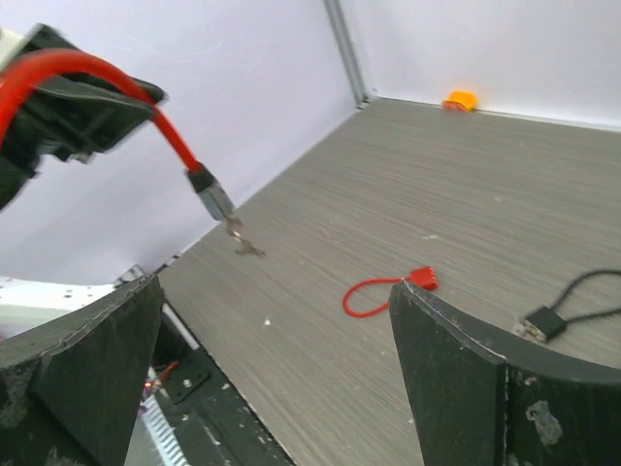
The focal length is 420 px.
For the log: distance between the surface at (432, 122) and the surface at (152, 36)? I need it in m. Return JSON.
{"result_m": 0.592}
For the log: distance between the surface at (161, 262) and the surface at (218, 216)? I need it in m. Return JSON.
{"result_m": 0.622}
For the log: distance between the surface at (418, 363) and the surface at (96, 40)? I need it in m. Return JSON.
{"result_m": 0.833}
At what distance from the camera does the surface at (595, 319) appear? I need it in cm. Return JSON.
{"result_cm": 49.6}
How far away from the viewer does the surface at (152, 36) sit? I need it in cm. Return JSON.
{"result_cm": 78.5}
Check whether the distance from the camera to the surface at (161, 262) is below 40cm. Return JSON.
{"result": false}
